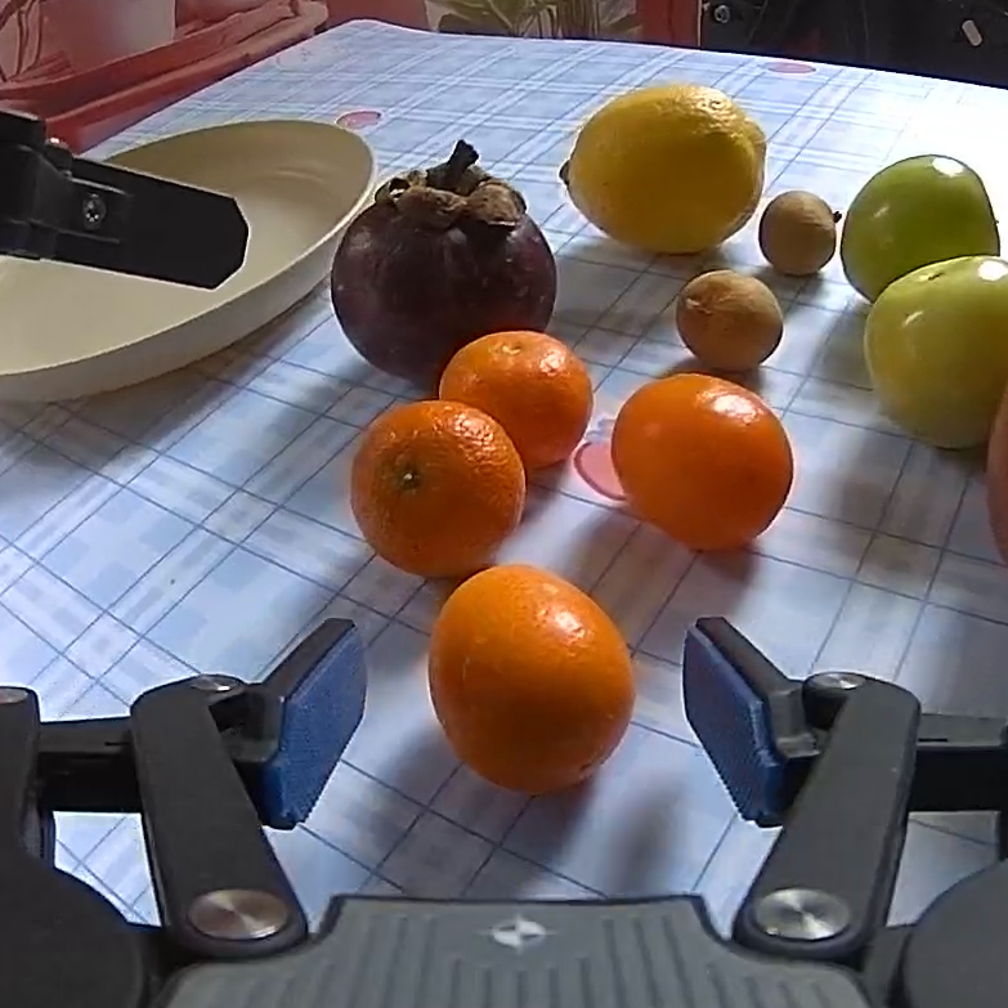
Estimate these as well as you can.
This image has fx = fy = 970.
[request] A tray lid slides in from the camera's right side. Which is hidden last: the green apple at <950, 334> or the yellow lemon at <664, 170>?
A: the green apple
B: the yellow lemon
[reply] B: the yellow lemon
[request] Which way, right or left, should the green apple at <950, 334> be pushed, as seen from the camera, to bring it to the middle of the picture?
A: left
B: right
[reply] A: left
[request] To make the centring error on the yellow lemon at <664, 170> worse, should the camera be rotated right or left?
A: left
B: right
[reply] A: left
